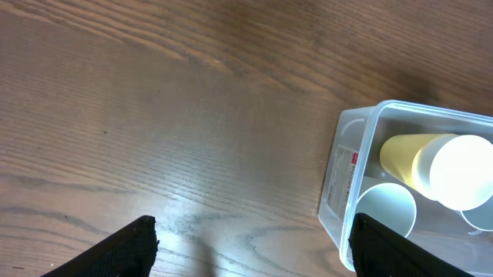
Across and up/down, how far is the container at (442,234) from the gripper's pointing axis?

Shift 11.9 in right and 9.1 in down.

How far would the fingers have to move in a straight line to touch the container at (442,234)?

My estimate: 17.1 in.

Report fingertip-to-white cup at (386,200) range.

Estimated at 9.8 in.

